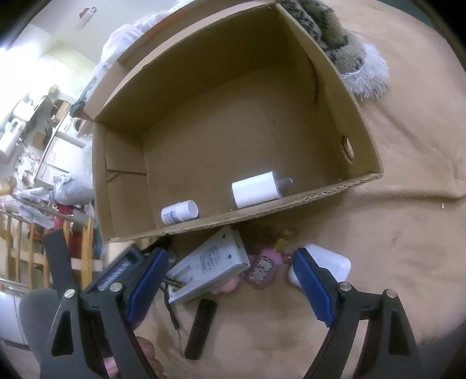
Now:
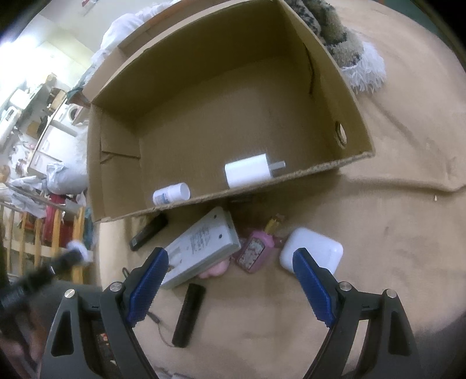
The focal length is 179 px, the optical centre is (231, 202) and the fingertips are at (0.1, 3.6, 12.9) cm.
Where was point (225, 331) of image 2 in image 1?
[236, 343]
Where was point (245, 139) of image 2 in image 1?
[250, 153]
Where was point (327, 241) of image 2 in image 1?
[335, 256]
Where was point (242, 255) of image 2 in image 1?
[251, 272]
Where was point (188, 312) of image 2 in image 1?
[200, 325]
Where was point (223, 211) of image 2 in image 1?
[232, 230]
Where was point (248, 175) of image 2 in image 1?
[255, 193]
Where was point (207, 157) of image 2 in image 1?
[213, 173]
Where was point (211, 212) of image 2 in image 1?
[220, 231]
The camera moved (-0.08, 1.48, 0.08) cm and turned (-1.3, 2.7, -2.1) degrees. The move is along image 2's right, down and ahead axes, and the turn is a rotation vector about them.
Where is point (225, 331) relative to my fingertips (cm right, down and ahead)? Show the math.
In image 1: (236, 343)
Lens distortion: too large to triangulate
Estimated depth ≈ 16.2 cm
Right of the camera ≈ -0.7 cm
Down from the camera ≈ 14.4 cm
Offset = (right, down, depth) − fingertips = (-0.7, 14.4, 16.2) − (0.1, 3.6, 12.9) = (-0.8, 10.8, 3.3) cm
If I closed now, would that point be between the fingertips? no
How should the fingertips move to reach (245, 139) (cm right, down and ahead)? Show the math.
In image 1: (250, 153)
Lens distortion: too large to triangulate
Estimated depth ≈ 20.7 cm
Right of the camera ≈ 1.6 cm
Down from the camera ≈ -7.6 cm
Offset = (right, down, depth) − fingertips = (1.6, -7.6, 20.7) − (0.1, 3.6, 12.9) = (1.5, -11.2, 7.8) cm
If I closed now, would that point be between the fingertips? no
